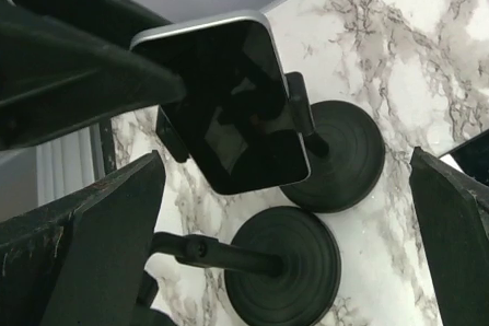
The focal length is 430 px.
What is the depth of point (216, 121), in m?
0.230
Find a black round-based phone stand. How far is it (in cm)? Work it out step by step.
Pixel: (342, 152)
Edge pixels: (318, 212), (358, 107)
Size in pixels = √((358 − 318)² + (212 − 107)²) = 112 px
True size ≈ 10.8 cm
Distance from the camera = focal length × true size / size in pixels = 430 × 10.8 / 112 = 41.5 cm
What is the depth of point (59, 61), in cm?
17.1
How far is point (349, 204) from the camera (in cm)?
39.0
